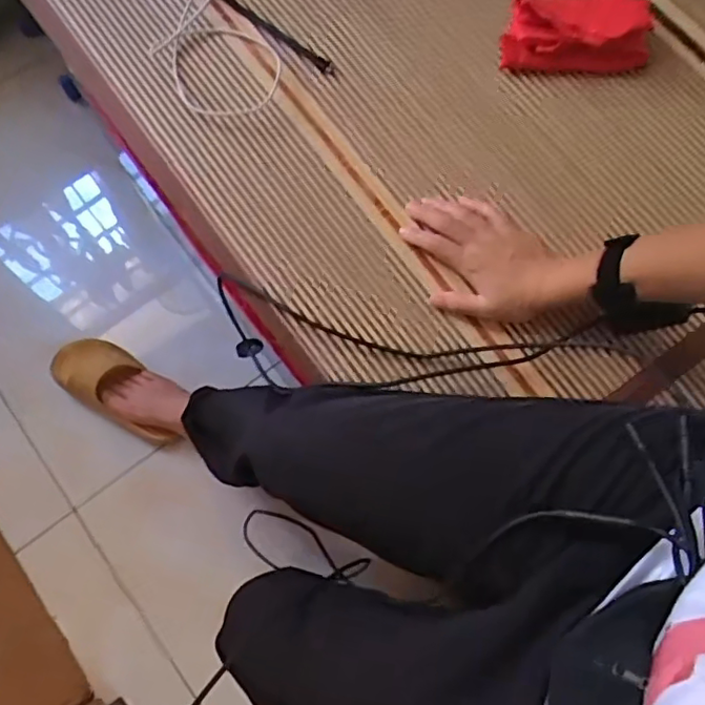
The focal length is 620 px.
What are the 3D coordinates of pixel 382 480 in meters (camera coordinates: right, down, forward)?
(0.026, 0.111, 0.543)

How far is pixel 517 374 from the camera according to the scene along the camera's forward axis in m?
0.613

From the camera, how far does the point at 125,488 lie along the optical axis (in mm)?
1002

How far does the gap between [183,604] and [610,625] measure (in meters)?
0.703

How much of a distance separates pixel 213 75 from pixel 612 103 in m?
0.471

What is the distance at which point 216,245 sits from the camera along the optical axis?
654 mm

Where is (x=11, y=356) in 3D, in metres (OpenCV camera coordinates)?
(-0.591, 0.007, 1.063)

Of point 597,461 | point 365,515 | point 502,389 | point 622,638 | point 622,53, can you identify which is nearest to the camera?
point 622,638

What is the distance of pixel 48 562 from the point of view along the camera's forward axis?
0.986 metres

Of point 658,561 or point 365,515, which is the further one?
point 365,515

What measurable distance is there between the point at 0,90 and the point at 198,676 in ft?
4.106

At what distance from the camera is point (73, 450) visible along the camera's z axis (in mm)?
1028

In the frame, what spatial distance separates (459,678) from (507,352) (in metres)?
0.287

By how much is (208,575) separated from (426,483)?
0.558 meters

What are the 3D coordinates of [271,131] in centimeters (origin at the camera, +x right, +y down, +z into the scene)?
(-8.8, -23.8, 67.3)

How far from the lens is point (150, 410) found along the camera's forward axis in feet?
3.288

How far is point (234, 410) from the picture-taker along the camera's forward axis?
31.47 inches

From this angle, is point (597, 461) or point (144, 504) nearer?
point (597, 461)

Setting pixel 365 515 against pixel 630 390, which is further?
pixel 630 390

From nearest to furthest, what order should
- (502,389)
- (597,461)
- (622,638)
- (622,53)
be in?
1. (622,638)
2. (597,461)
3. (502,389)
4. (622,53)

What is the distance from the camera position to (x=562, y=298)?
58.5cm

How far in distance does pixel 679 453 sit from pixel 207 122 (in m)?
0.554

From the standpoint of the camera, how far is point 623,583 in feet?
1.493
